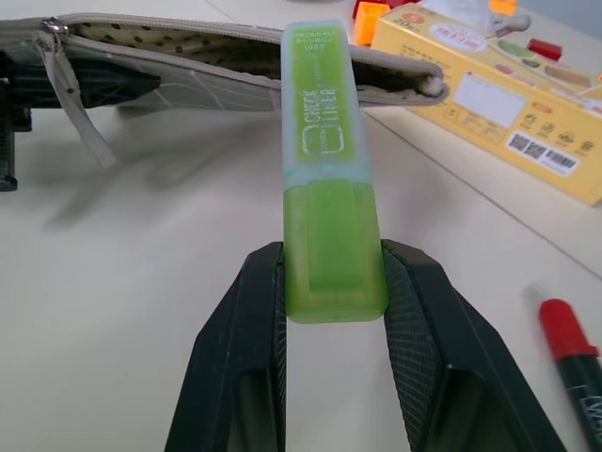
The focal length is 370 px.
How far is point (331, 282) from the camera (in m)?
0.086
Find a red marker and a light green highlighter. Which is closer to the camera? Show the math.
Red marker: at (569, 344), depth ≈ 18.5 cm
Light green highlighter: at (332, 217), depth ≈ 9.4 cm
Comparison: 9.4 < 18.5
Closer: light green highlighter
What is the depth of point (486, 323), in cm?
6.4
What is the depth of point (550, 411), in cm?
17.5
